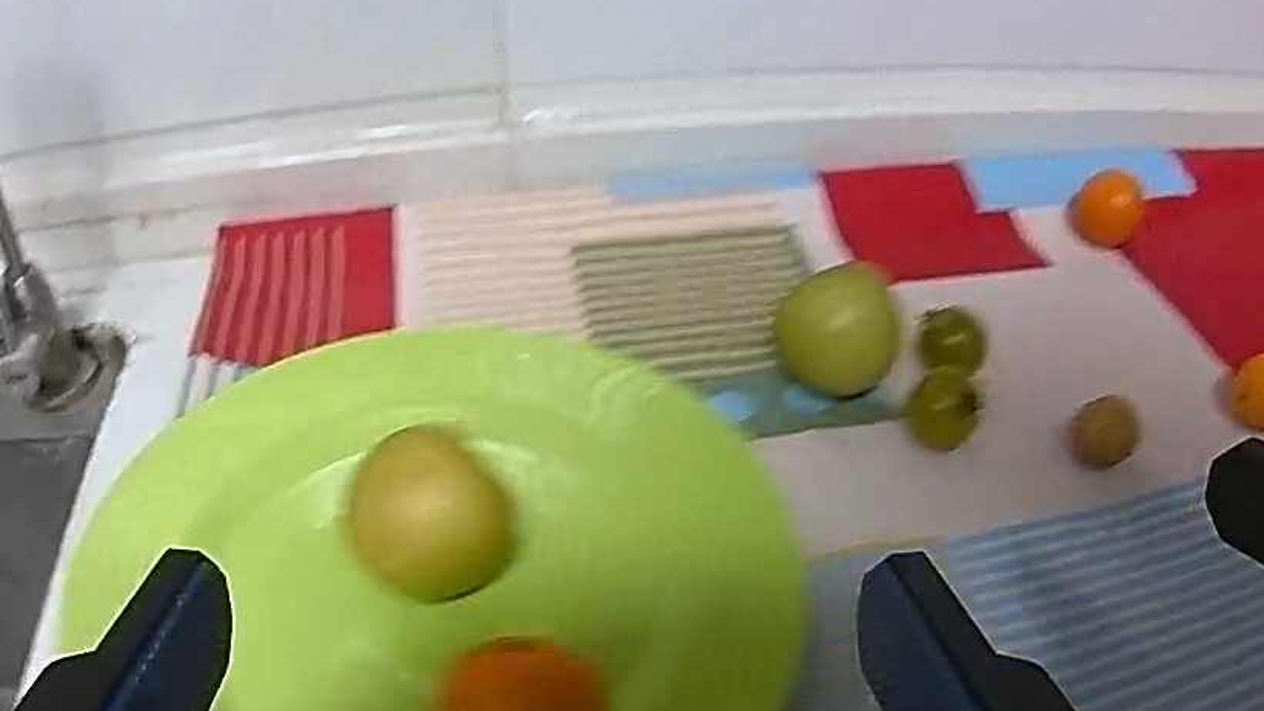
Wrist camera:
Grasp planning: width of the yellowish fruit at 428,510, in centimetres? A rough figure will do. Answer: 5 centimetres
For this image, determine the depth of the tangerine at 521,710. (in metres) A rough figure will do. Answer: 0.21 metres
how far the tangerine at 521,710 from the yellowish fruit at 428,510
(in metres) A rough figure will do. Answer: 0.06 metres
